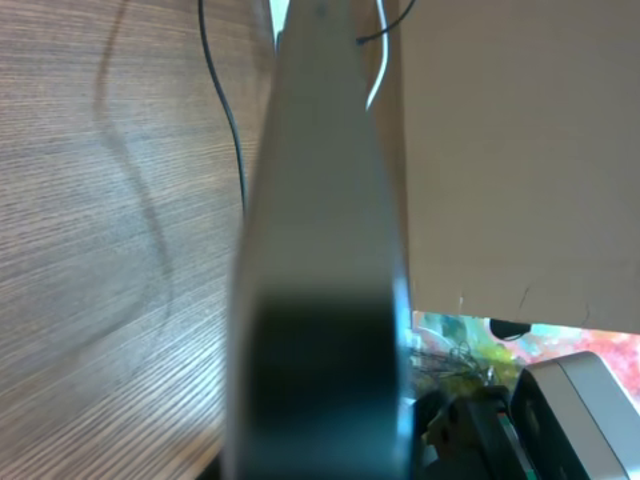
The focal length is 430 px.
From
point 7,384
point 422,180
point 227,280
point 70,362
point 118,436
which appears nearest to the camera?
point 7,384

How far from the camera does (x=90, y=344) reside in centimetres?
30.3

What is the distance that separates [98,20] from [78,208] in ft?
0.43

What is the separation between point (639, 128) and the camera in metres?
0.68

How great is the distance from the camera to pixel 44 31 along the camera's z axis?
263 millimetres

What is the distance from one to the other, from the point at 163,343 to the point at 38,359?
102 millimetres

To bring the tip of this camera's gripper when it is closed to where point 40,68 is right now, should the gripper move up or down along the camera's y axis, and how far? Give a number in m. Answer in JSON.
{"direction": "up", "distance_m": 0.140}

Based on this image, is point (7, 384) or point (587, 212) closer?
point (7, 384)

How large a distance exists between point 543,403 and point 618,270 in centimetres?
75.5

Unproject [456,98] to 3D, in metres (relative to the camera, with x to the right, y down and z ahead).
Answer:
(0.246, -0.256, 0.784)

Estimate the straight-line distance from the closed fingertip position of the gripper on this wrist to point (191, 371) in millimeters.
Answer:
331

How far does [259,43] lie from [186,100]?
0.423 feet

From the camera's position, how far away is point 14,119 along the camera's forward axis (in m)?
0.25

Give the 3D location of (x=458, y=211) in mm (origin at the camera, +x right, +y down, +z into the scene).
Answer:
(268, -56, 847)

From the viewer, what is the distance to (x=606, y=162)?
70.8cm

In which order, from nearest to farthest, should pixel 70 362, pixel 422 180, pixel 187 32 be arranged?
pixel 70 362, pixel 187 32, pixel 422 180

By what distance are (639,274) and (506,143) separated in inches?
12.39

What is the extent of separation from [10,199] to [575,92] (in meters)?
0.77

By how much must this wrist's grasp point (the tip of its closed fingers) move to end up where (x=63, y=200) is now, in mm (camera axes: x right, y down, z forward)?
(-167, -60, 185)

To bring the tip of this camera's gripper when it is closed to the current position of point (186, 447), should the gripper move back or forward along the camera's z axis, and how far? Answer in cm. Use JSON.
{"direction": "back", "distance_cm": 1.7}

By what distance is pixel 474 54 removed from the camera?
74.8 centimetres

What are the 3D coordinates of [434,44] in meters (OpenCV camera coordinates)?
(0.204, -0.350, 0.775)

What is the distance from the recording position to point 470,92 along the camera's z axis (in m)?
0.77

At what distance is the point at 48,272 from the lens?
27.5 cm

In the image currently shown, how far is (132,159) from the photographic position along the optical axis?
1.063 feet

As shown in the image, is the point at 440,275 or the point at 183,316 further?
the point at 440,275

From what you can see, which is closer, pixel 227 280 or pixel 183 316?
pixel 183 316
